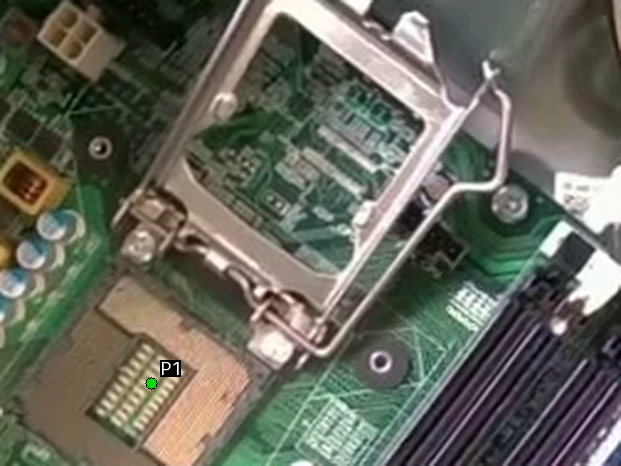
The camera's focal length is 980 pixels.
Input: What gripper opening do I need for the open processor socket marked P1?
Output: approx. 4.0 cm
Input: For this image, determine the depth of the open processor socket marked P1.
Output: approx. 21.1 cm
